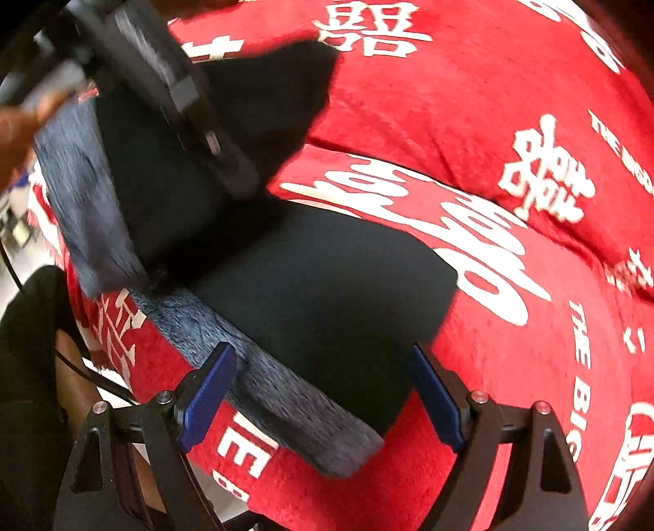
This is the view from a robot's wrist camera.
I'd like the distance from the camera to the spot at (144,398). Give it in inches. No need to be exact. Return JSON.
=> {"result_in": 7}
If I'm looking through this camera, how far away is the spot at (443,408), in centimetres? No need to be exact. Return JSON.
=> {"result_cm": 7}
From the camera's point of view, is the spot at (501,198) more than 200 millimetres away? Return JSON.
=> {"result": true}
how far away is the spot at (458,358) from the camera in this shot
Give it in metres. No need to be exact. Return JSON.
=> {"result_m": 0.17}
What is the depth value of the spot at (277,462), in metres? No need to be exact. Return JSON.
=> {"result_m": 0.14}
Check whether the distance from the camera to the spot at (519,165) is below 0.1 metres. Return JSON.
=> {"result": false}
